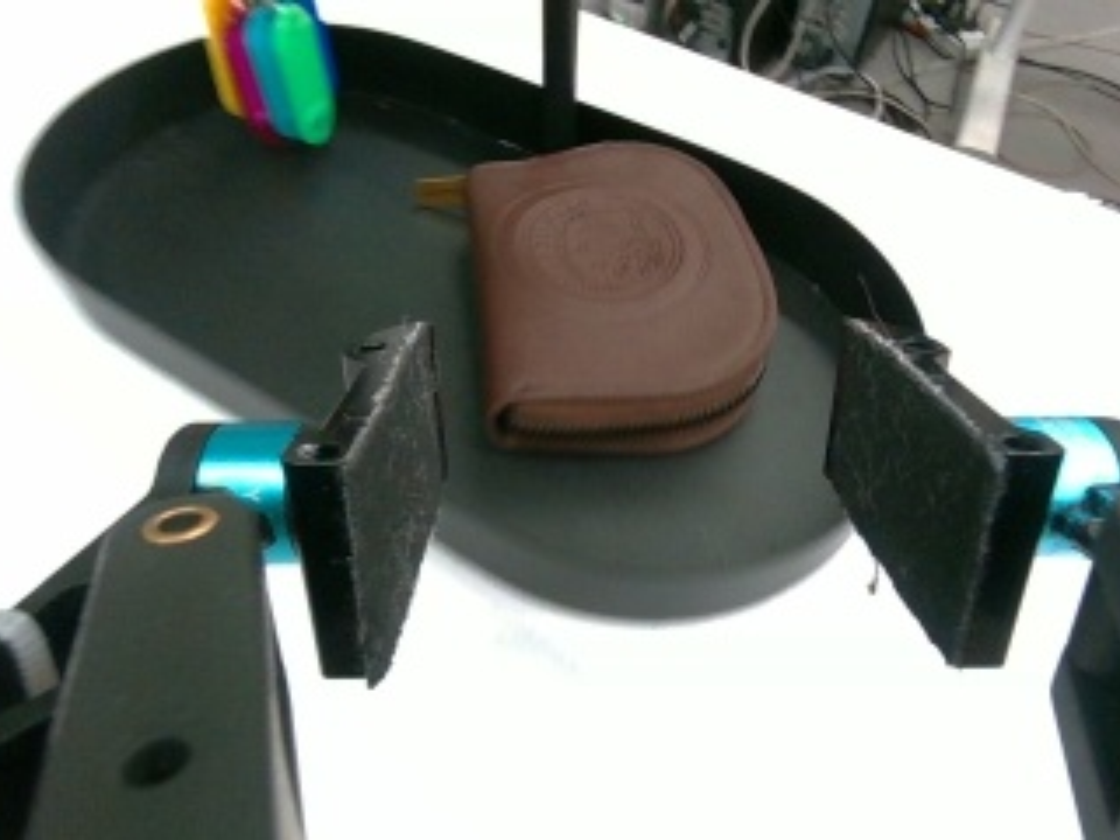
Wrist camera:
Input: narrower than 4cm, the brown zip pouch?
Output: no
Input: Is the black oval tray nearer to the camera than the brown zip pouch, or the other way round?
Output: the brown zip pouch
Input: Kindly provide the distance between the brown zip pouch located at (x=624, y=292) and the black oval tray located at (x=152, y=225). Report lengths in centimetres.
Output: approx. 17.6cm
